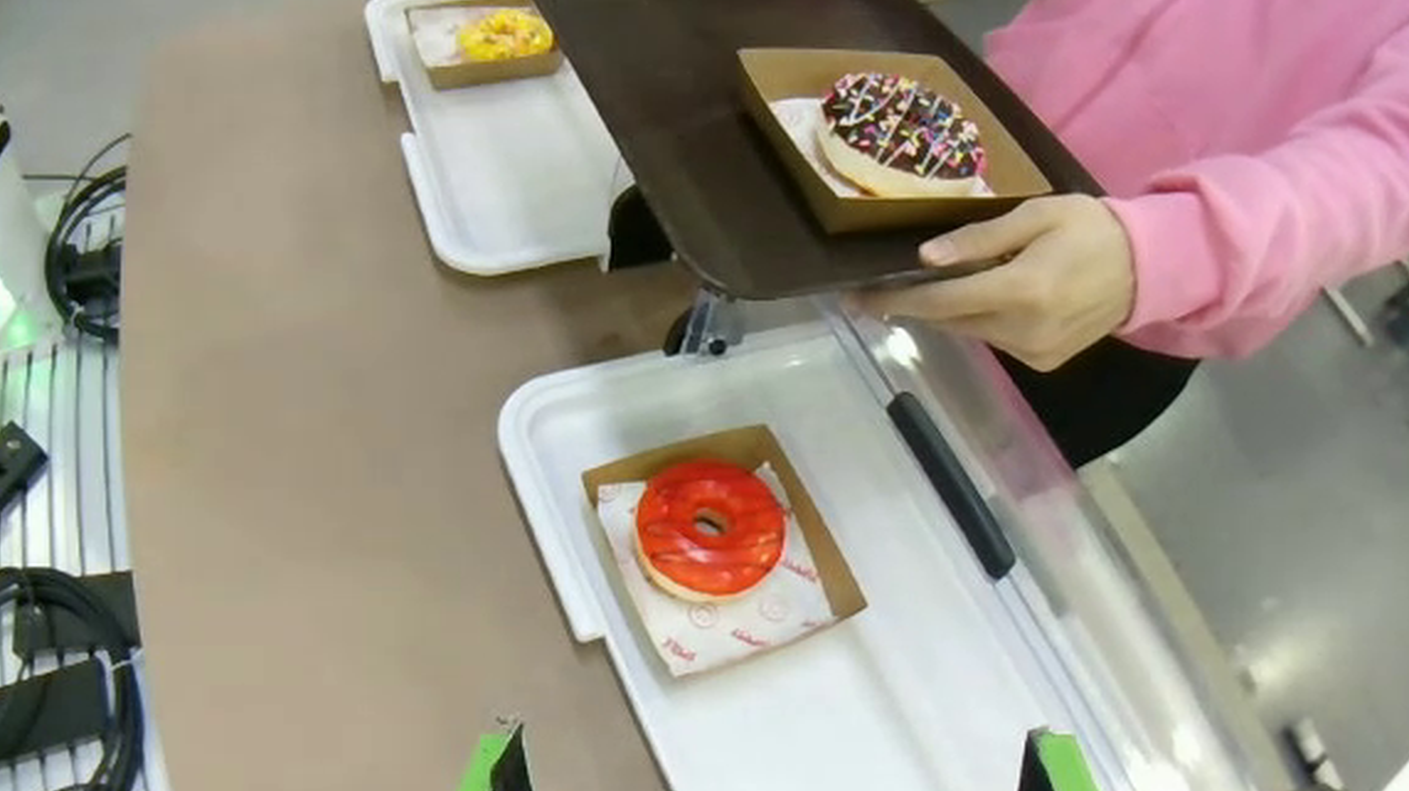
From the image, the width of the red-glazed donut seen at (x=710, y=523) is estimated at 8.8 centimeters.
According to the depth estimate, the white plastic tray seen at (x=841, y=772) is 49.4 centimeters from the camera.
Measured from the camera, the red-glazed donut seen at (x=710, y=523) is 53.1 centimeters away.
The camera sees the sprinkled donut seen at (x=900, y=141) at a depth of 43.6 centimeters.
